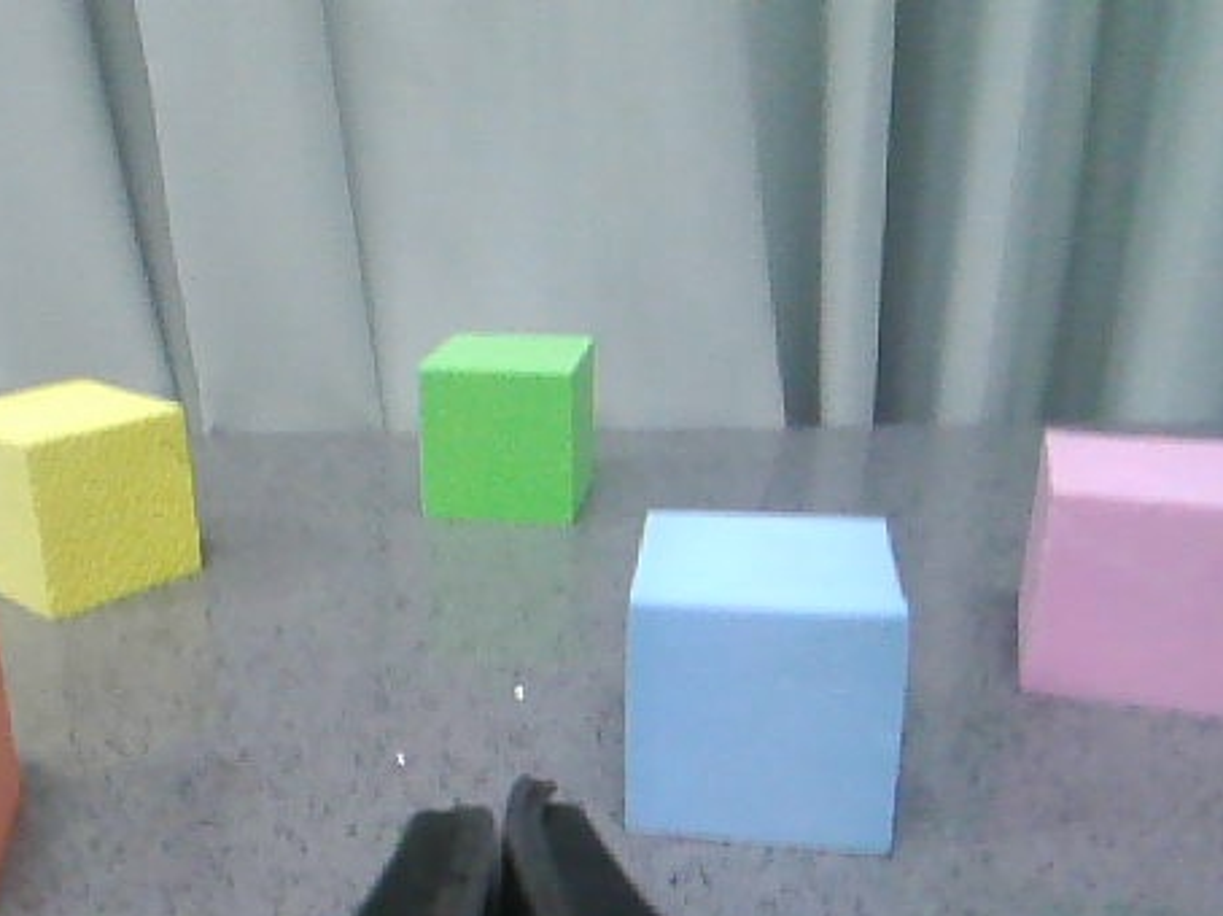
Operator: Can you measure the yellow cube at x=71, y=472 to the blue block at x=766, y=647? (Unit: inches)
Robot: Best guess: 9.8 in.
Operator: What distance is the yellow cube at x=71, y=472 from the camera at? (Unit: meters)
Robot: Depth: 0.434 m.
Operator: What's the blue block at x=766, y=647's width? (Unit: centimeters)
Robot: Best guess: 6.1 cm.
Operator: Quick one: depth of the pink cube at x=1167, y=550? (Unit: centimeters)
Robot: Close to 35.2 cm.
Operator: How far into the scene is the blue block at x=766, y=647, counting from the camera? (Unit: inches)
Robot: About 11.6 in.
